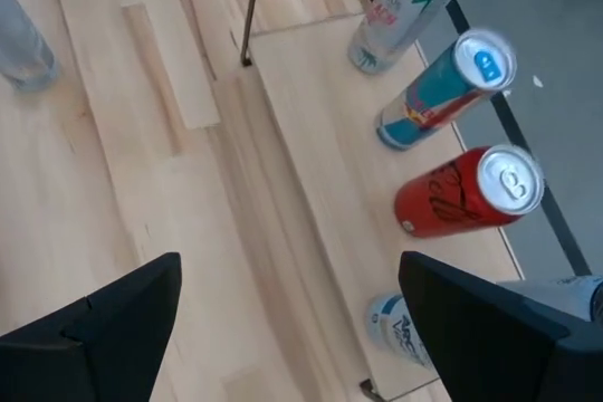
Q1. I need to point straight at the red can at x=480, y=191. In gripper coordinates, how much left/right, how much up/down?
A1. The sideways and vertical offset from the gripper's axis to the red can at x=480, y=191 is 152 mm right and 29 mm down.

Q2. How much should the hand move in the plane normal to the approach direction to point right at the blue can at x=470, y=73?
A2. To line the gripper up with the blue can at x=470, y=73 in its own frame, it should move 149 mm right and 52 mm up.

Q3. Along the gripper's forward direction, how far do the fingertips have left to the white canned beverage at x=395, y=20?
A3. 275 mm from the fingertips.

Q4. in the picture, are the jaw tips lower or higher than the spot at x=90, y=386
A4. The jaw tips are higher in the picture.

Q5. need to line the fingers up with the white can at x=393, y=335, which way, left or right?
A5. Hmm, right.

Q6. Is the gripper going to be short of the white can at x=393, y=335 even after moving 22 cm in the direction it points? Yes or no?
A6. no

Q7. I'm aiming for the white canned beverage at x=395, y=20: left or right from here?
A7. Right, no doubt.

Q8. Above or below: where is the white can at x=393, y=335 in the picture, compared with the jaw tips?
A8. The white can at x=393, y=335 appears below the jaw tips in the picture.

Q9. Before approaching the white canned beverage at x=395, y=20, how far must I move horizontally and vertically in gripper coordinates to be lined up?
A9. Move the gripper 114 mm right and 97 mm up.

